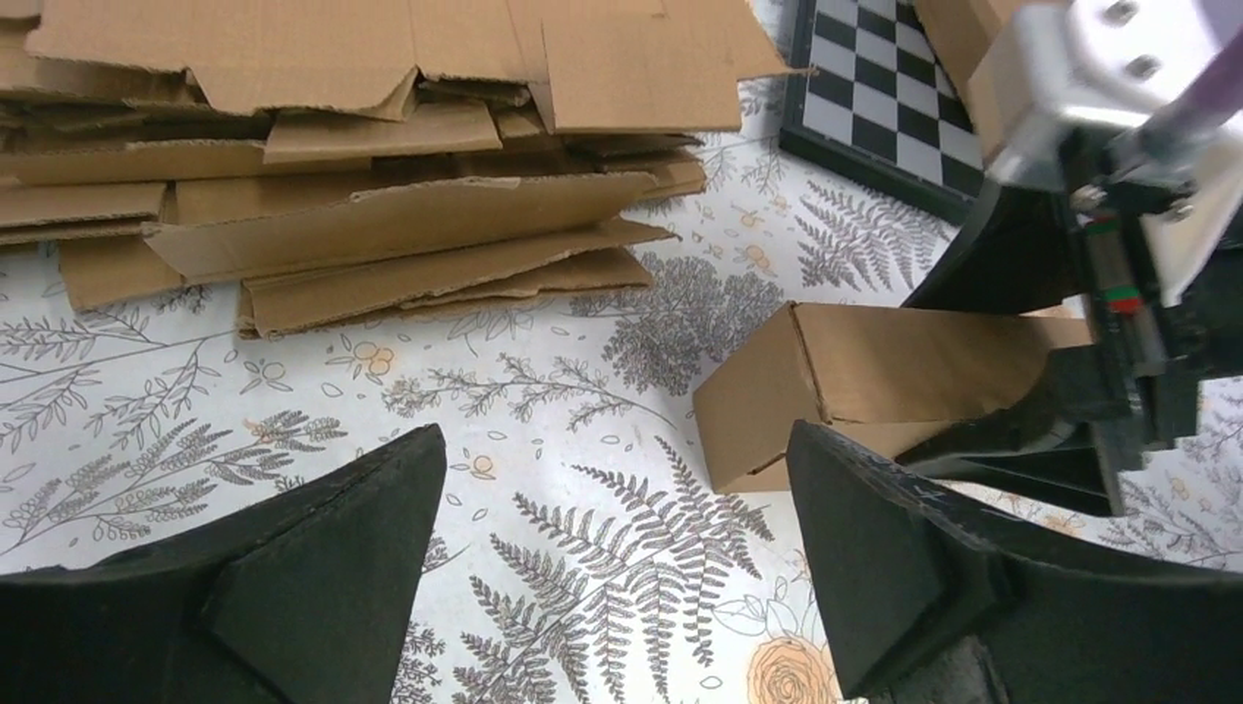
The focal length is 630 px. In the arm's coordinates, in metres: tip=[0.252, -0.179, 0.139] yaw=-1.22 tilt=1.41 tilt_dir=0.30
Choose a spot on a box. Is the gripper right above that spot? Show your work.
Box: pixel (883, 373)
Spot straight below the gripper: (525, 558)
Error right in the image ≈ 0.112 m
Error up in the image ≈ 0.054 m
Image right, in the arm's axes = (cos(yaw), sin(yaw)) = (cos(-1.22), sin(-1.22)) = (0.344, -0.939)
Image up, in the arm's axes = (-sin(yaw), cos(yaw)) = (0.939, 0.344)
Move = error right × image right + error up × image up = 0.112 × (0.344, -0.939) + 0.054 × (0.939, 0.344) = (0.089, -0.087) m
Goal = tip + move = (0.252, -0.179) + (0.089, -0.087) = (0.341, -0.266) m
Length of the move = √(0.089² + (-0.087)²) = 0.124 m
Lined up (within 0.02 m)? 0.124 ≥ 0.02, so no
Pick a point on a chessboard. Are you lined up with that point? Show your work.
Chessboard: pixel (874, 123)
Spot straight below the gripper: (525, 558)
Error right in the image ≈ 0.213 m
Error up in the image ≈ 0.301 m
Image right, in the arm's axes = (cos(yaw), sin(yaw)) = (cos(-1.22), sin(-1.22)) = (0.344, -0.939)
Image up, in the arm's axes = (-sin(yaw), cos(yaw)) = (0.939, 0.344)
Move = error right × image right + error up × image up = 0.213 × (0.344, -0.939) + 0.301 × (0.939, 0.344) = (0.356, -0.096) m
Goal = tip + move = (0.252, -0.179) + (0.356, -0.096) = (0.608, -0.275) m
Length of the move = √(0.356² + (-0.096)²) = 0.369 m
Lined up (within 0.02 m)? 0.369 ≥ 0.02, so no
